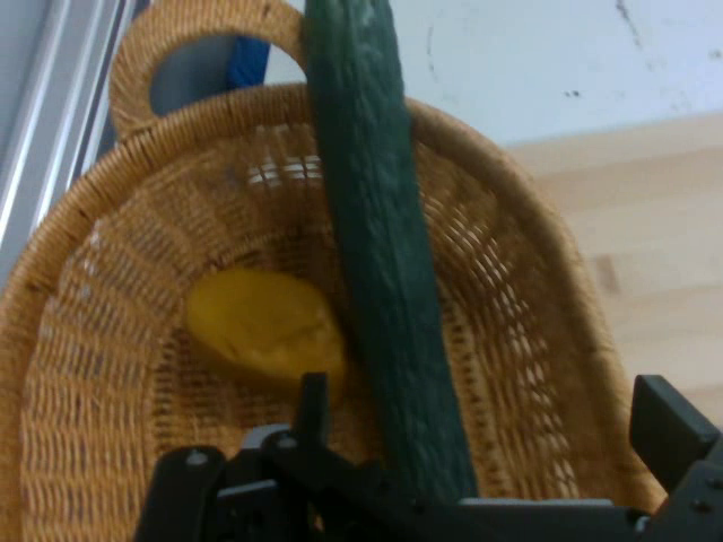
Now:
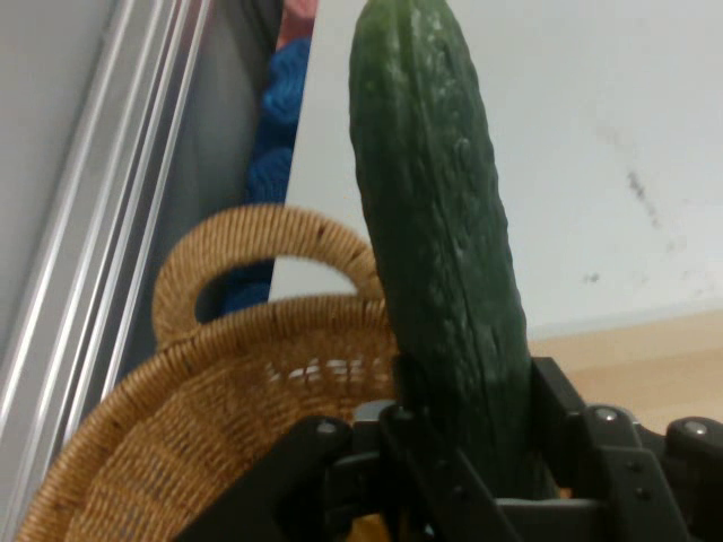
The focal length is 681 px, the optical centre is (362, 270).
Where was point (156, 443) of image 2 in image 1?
[123, 242]
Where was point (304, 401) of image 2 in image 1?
[264, 208]
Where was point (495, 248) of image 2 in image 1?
moved
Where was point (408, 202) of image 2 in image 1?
moved
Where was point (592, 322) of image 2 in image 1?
[559, 139]
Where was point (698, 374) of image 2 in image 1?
[658, 184]
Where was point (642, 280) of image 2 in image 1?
[614, 98]
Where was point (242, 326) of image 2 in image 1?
[199, 120]
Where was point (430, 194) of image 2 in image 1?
moved
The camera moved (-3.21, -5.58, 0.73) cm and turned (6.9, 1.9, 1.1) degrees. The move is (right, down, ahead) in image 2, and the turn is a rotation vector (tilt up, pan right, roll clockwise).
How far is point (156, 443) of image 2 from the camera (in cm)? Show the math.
Match in image 1: (123, 242)
Lens distortion: small
With the camera's turn undone = (123, 242) rotated by (-6.9, -1.9, -1.1) degrees = (97, 329)
Shift in y = 329 - 443 = -114 px
Pixels from centre = 329 - 270 = 59 px
Depth = (focal length · move down - pixels from centre · move ahead) / shift = (681 · (-5.58) - 59 · 0.73) / (-114) = (-3799.98 - 43.07) / (-114) = -3843.05 / (-114) = 33.7 cm
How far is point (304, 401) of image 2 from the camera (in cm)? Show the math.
Match in image 1: (264, 208)
Lens distortion: small
With the camera's turn undone = (264, 208) rotated by (-6.9, -1.9, -1.1) degrees = (241, 292)
Shift in y = 292 - 401 = -109 px
Pixels from centre = 292 - 270 = 22 px
Depth = (focal length · move down - pixels from centre · move ahead) / shift = (681 · (-5.58) - 22 · 0.73) / (-109) = (-3799.98 - 16.06) / (-109) = -3816.04 / (-109) = 35.0 cm
